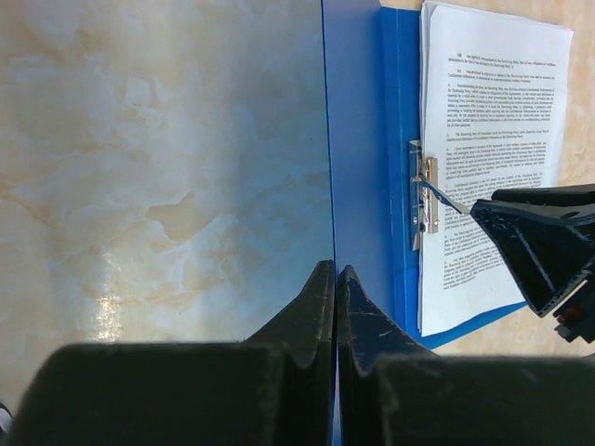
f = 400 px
From the camera's point of view, how much farther is pixel (9, 102) than pixel (586, 326)? Tell me briefly.
Answer: Roughly 3.4 centimetres farther from the camera.
From the camera's point of view, how much farther is pixel (355, 97) than pixel (297, 324)? Tell me briefly.
Answer: Roughly 22.0 centimetres farther from the camera.
From the camera's point of view, how much farther is pixel (407, 32) than pixel (159, 107)? Tell me briefly.
Answer: Roughly 7.2 centimetres farther from the camera.
Compute the depth of pixel (205, 201) in camera coordinates. Tell me briefly.
Answer: 27.2 centimetres from the camera.
What is the true 3D distance from pixel (297, 324) to pixel (586, 326)? Tell me briefly.
Answer: About 17.3 centimetres, straight-line.
